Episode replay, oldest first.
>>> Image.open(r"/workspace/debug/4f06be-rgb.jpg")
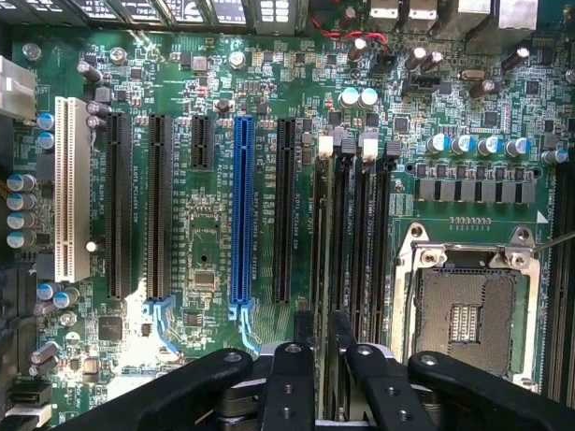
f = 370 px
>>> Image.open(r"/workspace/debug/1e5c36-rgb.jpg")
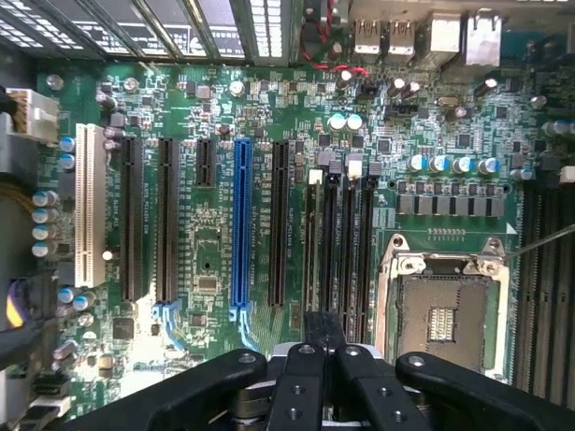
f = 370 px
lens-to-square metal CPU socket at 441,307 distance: 21cm
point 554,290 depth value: 21cm
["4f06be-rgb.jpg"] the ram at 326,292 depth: 18cm
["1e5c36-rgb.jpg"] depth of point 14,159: 19cm
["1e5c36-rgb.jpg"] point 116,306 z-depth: 21cm
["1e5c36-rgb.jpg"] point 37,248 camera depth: 19cm
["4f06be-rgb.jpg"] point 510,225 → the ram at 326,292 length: 10cm
